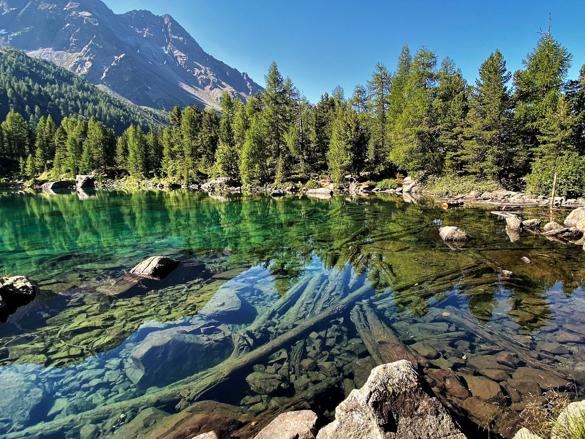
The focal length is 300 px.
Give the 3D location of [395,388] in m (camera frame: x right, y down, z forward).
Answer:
(1.55, 2.51, 4.36)

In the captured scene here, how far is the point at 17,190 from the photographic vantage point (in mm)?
69443

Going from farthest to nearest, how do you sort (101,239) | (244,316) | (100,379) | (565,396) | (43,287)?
(101,239) → (43,287) → (244,316) → (100,379) → (565,396)

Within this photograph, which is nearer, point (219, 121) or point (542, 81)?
point (542, 81)

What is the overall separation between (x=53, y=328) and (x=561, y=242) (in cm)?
2150

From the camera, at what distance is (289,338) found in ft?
25.3

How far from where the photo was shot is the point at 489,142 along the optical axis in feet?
121

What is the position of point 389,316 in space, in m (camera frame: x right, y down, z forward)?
(2.80, 2.78, 8.40)

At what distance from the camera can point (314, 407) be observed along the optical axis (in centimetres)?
547

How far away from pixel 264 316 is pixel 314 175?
175ft

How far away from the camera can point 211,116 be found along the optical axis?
75973mm

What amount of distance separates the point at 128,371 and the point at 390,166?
55.6m

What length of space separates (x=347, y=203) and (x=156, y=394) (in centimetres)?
3088

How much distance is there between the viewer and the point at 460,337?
723 cm

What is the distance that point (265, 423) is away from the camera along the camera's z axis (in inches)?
206

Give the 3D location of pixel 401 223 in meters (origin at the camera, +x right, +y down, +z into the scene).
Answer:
(7.91, 0.29, 21.07)

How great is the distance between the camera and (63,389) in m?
6.57

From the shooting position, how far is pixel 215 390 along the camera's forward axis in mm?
6150

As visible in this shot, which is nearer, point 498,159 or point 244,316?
point 244,316

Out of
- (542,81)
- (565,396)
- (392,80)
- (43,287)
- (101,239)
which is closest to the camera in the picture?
(565,396)

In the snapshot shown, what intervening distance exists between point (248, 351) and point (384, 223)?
1657 cm

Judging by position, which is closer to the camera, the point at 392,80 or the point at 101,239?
the point at 101,239

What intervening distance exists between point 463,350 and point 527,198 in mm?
32382
